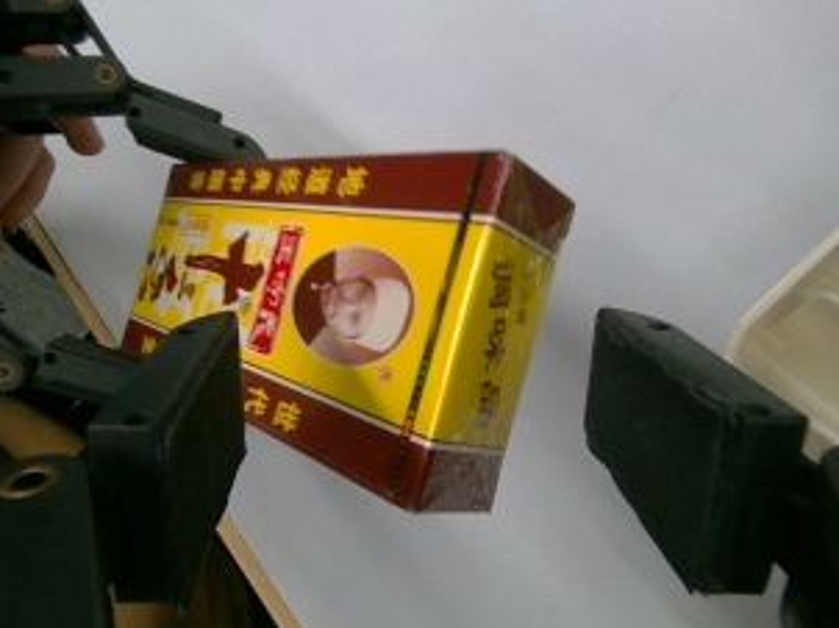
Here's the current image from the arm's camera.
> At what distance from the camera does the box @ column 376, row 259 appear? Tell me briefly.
Roughly 11cm.
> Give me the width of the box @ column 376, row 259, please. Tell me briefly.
I'd estimate 6cm.
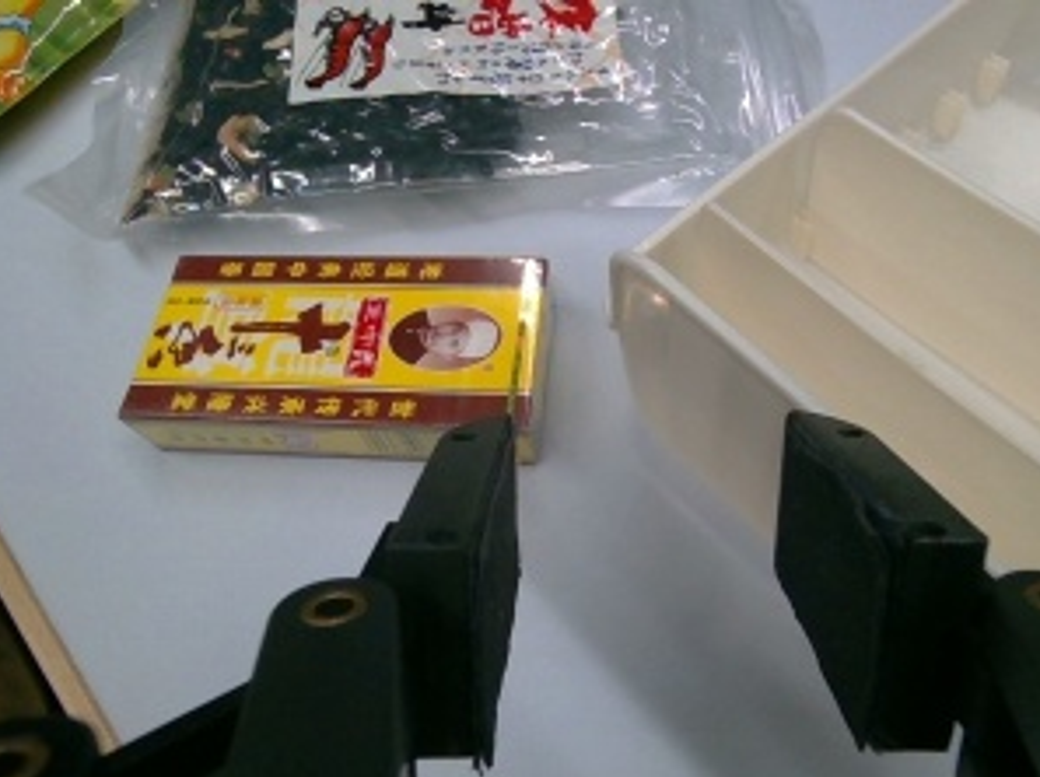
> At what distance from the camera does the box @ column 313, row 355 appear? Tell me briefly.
Roughly 22cm.
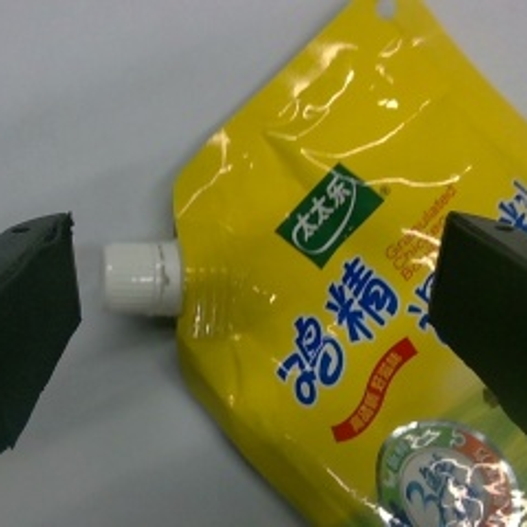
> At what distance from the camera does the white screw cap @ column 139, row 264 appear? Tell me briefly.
Roughly 13cm.
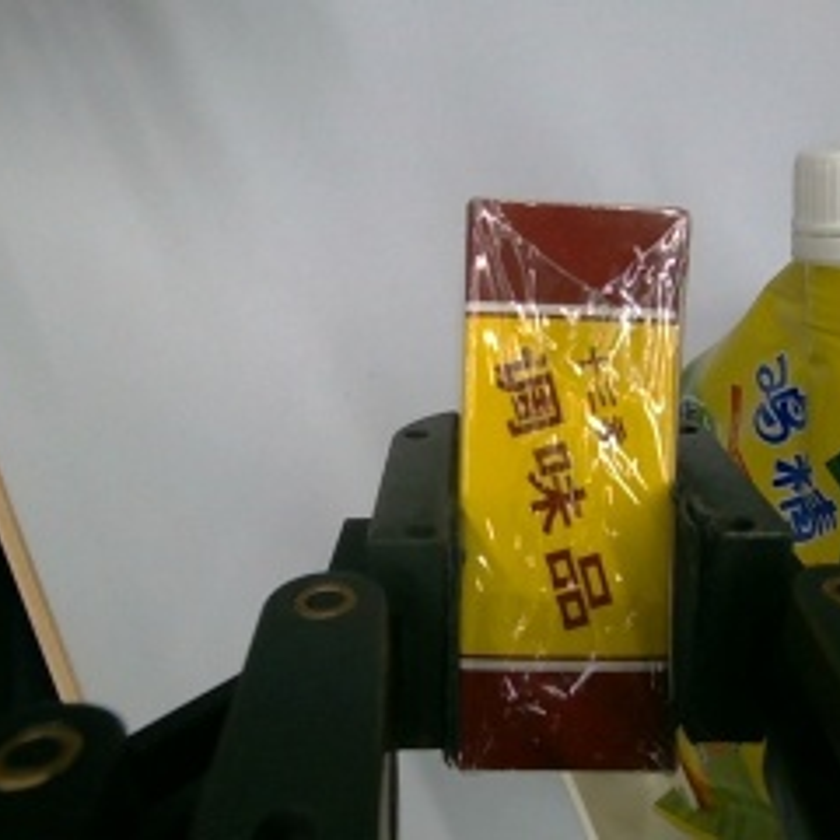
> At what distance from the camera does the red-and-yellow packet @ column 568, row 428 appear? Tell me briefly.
Roughly 8cm.
